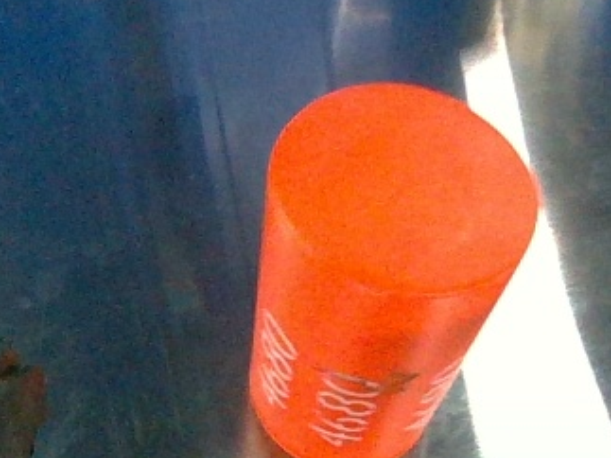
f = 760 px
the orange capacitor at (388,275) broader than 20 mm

yes

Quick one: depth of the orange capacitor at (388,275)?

0.12 m from the camera.

